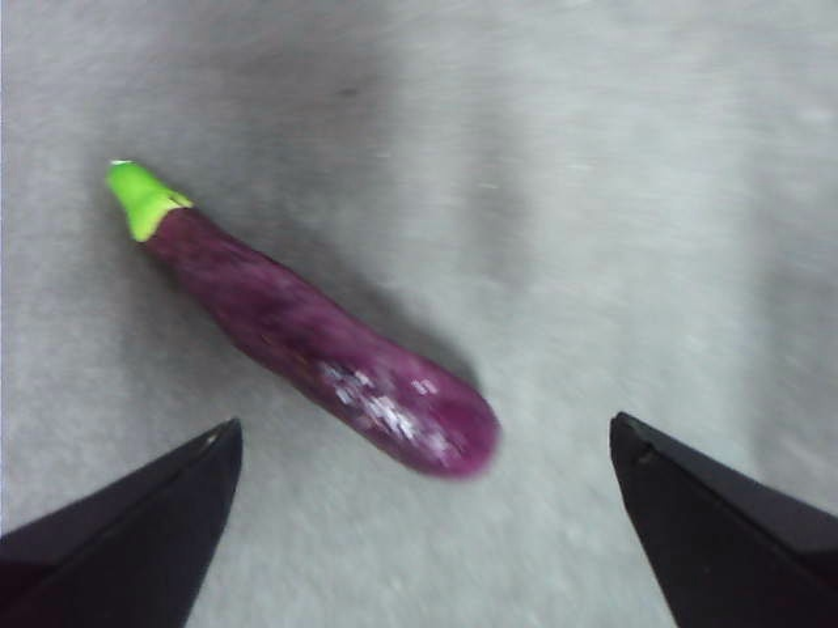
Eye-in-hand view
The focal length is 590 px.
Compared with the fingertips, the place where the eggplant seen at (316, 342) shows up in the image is higher.
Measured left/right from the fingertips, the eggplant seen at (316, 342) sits 0.039 meters to the left.
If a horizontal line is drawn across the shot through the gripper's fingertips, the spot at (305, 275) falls above it.
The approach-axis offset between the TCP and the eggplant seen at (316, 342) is 0.075 meters.
